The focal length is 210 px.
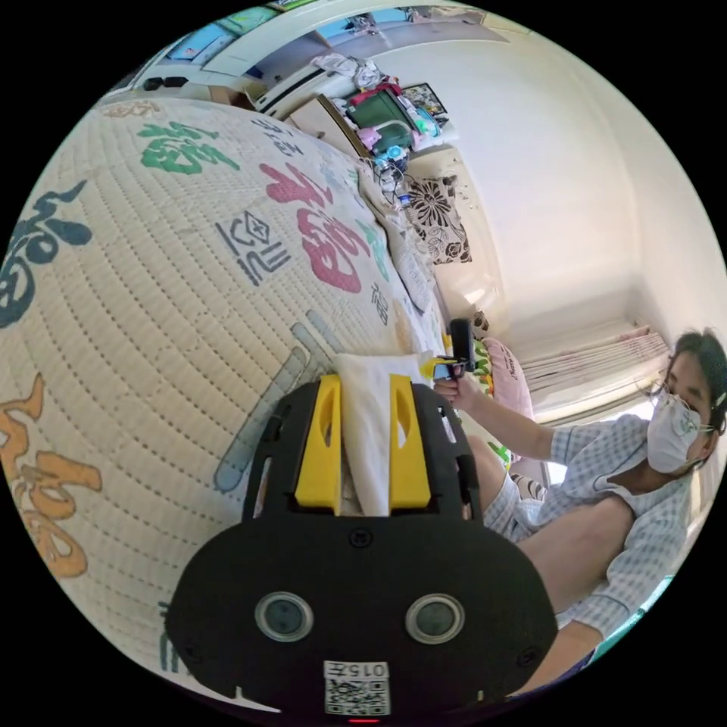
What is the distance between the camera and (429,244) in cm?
128.5

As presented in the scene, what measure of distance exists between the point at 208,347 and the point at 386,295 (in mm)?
404

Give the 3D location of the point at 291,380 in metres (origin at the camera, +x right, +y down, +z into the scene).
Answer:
(-0.058, 0.008, 0.157)

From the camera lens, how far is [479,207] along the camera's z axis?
1.317m

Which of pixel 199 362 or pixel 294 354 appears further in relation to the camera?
pixel 294 354

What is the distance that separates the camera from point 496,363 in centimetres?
149.7

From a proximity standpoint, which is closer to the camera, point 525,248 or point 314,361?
point 314,361

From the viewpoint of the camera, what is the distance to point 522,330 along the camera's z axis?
6.815 feet

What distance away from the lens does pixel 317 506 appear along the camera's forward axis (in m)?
0.060

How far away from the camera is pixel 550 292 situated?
1687 mm

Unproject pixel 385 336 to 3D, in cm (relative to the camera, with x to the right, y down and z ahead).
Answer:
(3.1, -5.9, 36.5)

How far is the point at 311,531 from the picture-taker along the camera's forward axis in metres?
0.046

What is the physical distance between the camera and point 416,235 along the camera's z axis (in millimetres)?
1139

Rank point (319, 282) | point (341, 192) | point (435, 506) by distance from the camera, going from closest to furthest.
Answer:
point (435, 506) → point (319, 282) → point (341, 192)

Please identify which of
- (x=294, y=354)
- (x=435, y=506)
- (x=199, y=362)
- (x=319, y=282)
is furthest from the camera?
(x=319, y=282)

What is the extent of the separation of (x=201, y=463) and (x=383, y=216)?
2.506 feet

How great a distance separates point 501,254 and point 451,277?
0.560 meters

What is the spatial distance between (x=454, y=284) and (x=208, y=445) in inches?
84.27

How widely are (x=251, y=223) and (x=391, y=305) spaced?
367 mm

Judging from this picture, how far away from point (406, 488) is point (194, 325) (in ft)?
0.432

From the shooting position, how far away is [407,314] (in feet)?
1.905

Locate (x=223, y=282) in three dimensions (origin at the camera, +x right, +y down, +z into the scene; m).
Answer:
(-0.097, -0.059, 0.115)

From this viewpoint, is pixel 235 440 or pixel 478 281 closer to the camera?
pixel 235 440
